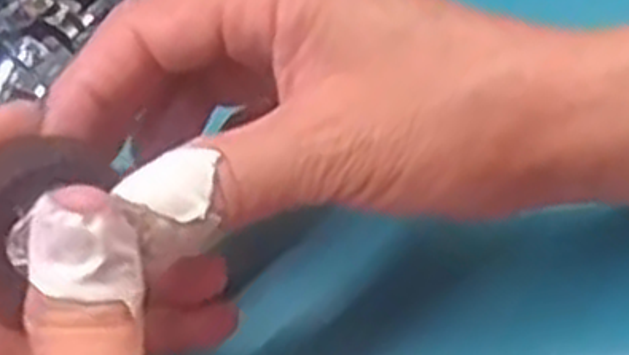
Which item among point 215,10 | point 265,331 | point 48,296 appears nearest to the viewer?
point 48,296

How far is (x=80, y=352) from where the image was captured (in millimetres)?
249

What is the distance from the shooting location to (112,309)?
25.5 centimetres

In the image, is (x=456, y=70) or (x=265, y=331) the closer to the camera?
(x=456, y=70)

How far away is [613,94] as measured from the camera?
272 millimetres

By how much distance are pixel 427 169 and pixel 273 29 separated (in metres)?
0.053

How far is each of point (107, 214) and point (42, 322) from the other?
28 mm

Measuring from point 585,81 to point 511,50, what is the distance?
19mm

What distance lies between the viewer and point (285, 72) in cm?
28.8

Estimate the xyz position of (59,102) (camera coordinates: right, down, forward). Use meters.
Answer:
(-0.061, -0.018, 0.290)

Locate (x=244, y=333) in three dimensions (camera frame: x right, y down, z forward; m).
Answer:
(-0.021, 0.047, 0.353)

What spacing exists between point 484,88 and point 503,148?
1.5cm

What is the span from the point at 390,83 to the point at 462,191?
1.24 inches

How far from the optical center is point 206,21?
291mm

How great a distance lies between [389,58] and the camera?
272mm

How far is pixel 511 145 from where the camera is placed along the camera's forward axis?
0.886ft

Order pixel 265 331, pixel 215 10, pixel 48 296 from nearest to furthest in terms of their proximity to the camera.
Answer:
pixel 48 296, pixel 215 10, pixel 265 331

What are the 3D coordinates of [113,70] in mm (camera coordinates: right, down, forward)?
(-49, -26, 292)

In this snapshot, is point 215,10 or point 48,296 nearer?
point 48,296

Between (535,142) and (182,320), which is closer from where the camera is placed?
(535,142)

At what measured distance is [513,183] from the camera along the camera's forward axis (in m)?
0.277

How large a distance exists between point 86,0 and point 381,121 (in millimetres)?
174

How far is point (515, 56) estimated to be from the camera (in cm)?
27.1
